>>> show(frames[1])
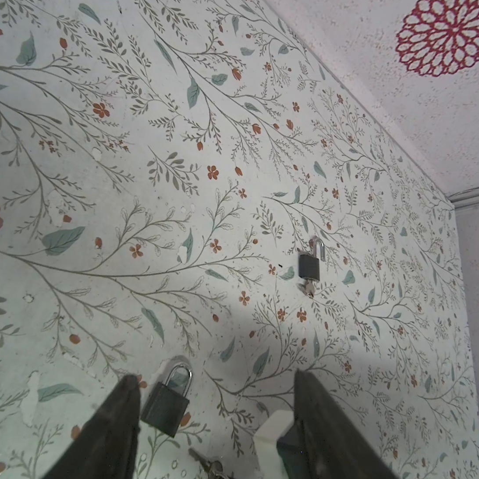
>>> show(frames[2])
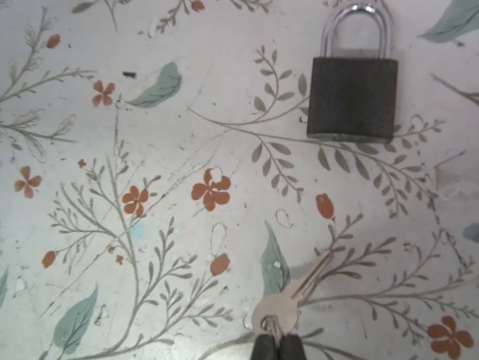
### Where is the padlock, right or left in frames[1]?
left

